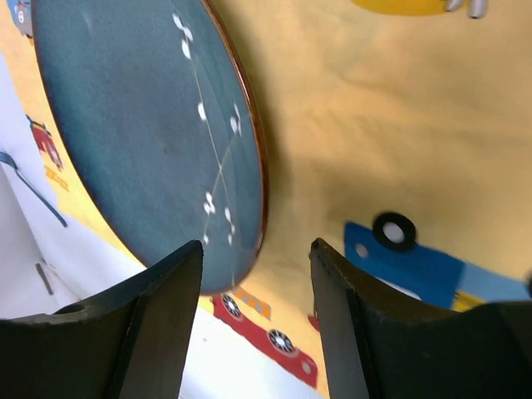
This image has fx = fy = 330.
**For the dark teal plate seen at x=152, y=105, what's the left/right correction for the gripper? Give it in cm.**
6.5 cm left.

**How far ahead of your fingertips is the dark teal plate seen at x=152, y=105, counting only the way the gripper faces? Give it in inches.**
About 3.6 in.

